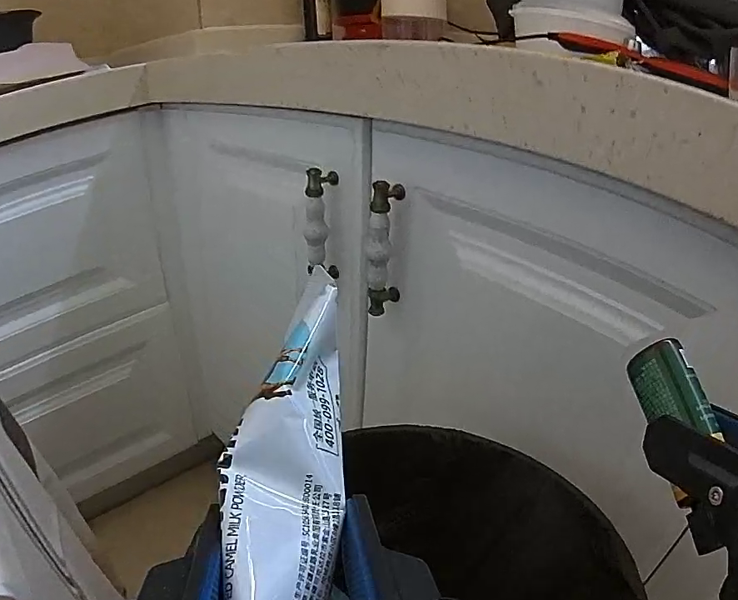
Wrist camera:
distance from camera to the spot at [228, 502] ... 10cm
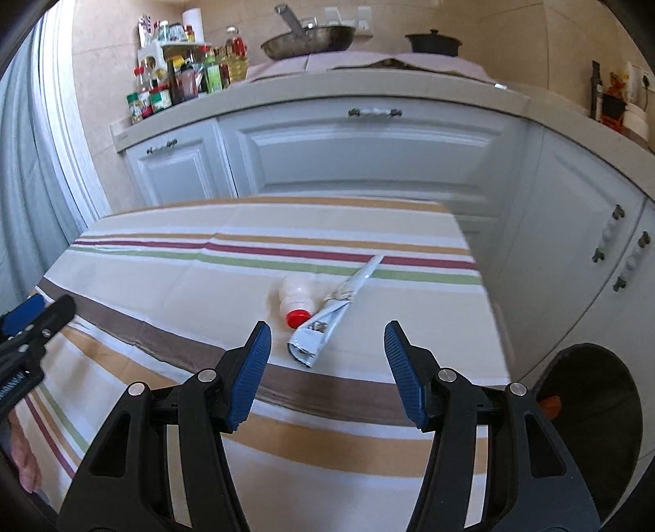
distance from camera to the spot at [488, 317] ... 17cm
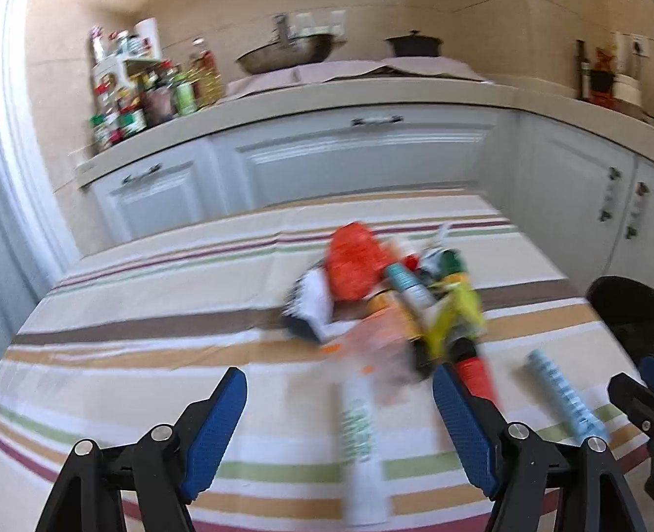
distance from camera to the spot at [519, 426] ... 6cm
